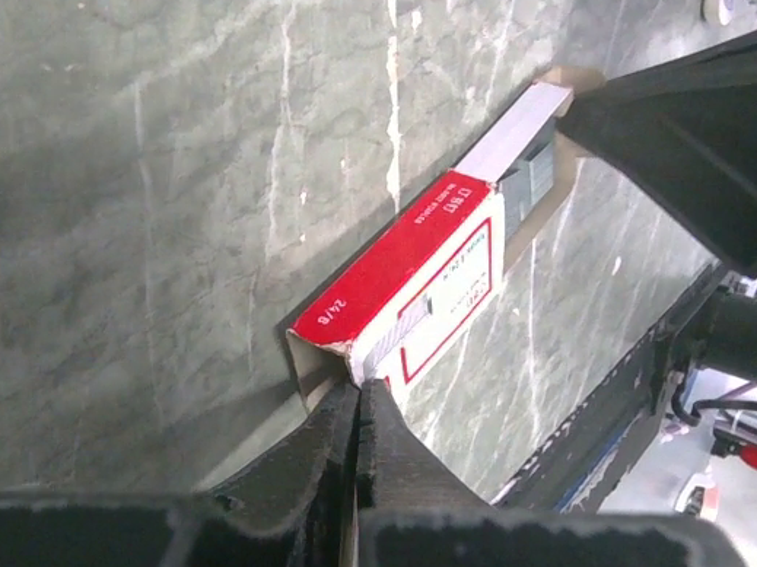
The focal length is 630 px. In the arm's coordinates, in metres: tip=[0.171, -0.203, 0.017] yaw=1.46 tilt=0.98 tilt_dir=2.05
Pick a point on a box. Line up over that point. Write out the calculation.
Box: pixel (396, 311)
Spot straight below the gripper: (315, 367)
Error right in the image: about 0.011 m
Error up in the image: about 0.016 m
Image right, in the arm's axes = (cos(yaw), sin(yaw)) = (cos(1.46), sin(1.46)) = (0.111, 0.994)
Image up, in the arm's axes = (-sin(yaw), cos(yaw)) = (-0.994, 0.111)
Move = error right * image right + error up * image up = 0.011 * (0.111, 0.994) + 0.016 * (-0.994, 0.111) = (-0.015, 0.013) m
Target = tip + move = (0.171, -0.203) + (-0.015, 0.013) = (0.156, -0.190) m
Distance to move = sqrt((-0.015)^2 + 0.013^2) = 0.01985 m
Lined up to begin with (within 0.02 m)? 0.01985 < 0.02, so yes
